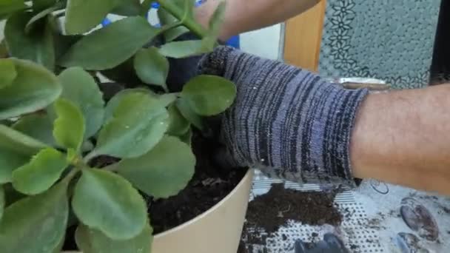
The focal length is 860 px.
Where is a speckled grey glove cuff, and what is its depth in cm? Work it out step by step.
Pixel: (285, 119)
Endpoints: (202, 60), (353, 181)
Span in pixels = √((353 − 202)² + (181 − 60)²) = 193 px
Physical span ≈ 16.0 cm
Depth = focal length × physical span ÷ span in pixels = 860 × 16.0 ÷ 193 = 71.3 cm
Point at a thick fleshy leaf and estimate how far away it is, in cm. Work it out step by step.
Pixel: (110, 44)
Endpoints: (61, 64), (156, 28)
Span in pixels = √((156 − 61)² + (64 − 28)²) = 102 px
Physical span ≈ 7.7 cm
Depth = focal length × physical span ÷ span in pixels = 860 × 7.7 ÷ 102 = 64.9 cm
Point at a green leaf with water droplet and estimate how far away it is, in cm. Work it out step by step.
Pixel: (160, 168)
Endpoints: (125, 177), (195, 158)
Span in pixels = √((195 − 125)² + (177 − 158)²) = 73 px
Physical span ≈ 5.1 cm
Depth = focal length × physical span ÷ span in pixels = 860 × 5.1 ÷ 73 = 60.1 cm
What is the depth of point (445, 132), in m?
0.66
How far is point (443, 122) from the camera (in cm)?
66.2
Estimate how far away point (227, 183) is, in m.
0.72
